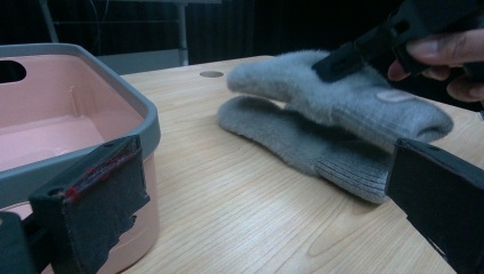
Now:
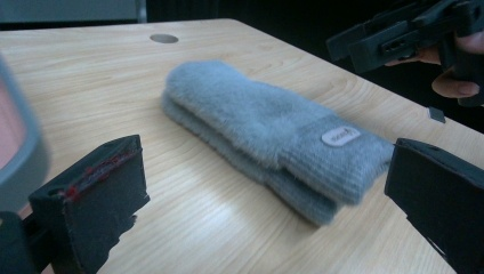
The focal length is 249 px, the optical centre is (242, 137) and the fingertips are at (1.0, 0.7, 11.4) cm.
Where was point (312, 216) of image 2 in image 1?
[367, 196]
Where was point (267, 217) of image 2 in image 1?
[322, 203]
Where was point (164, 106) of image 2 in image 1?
[221, 120]
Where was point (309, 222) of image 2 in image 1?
[367, 202]
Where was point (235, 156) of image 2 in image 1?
[287, 152]
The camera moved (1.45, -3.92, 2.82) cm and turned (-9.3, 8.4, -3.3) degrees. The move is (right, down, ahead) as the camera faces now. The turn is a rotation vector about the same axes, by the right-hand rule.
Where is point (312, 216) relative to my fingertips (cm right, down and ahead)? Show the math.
Same point in image 1: (367, 196)
Lens distortion: small
Corrected for the turn = (367, 196) rotated by (9.3, -8.4, 3.3) degrees = (319, 158)
Shift in y = 158 - 216 = -58 px
Pixels from centre = 158 - 137 = 21 px
Depth = (focal length · move down - pixels from centre · move ahead) / shift = (249 · (-3.92) - 21 · 2.82) / (-58) = (-976.08 - 59.22) / (-58) = -1035.3 / (-58) = 17.8 cm
Right of the camera = (x - centre x) · depth / focal length = (312 - 242) · 17.8 / 249 = 5.0 cm
Down from the camera = (y - centre y) · depth / focal length = (216 - 137) · 17.8 / 249 = 5.6 cm
From the fingertips = (right, down, depth) - fingertips = (5.0, 5.6, 17.8) - (1.0, 0.7, 11.4) = (4.0, 4.9, 6.4) cm
Would closing now pinch that exact spot? no
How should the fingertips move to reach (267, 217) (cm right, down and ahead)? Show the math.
Same point in image 1: (322, 203)
Lens distortion: small
Corrected for the turn = (322, 203) rotated by (9.3, -8.4, 3.3) degrees = (279, 163)
Shift in y = 163 - 217 = -54 px
Pixels from centre = 163 - 137 = 26 px
Depth = (focal length · move down - pixels from centre · move ahead) / shift = (249 · (-3.92) - 26 · 2.82) / (-54) = (-976.08 - 73.32) / (-54) = -1049.4 / (-54) = 19.4 cm
Right of the camera = (x - centre x) · depth / focal length = (267 - 242) · 19.4 / 249 = 1.9 cm
Down from the camera = (y - centre y) · depth / focal length = (217 - 137) · 19.4 / 249 = 6.2 cm
From the fingertips = (right, down, depth) - fingertips = (1.9, 6.2, 19.4) - (1.0, 0.7, 11.4) = (0.9, 5.5, 8.0) cm
Would closing now pinch that exact spot? no
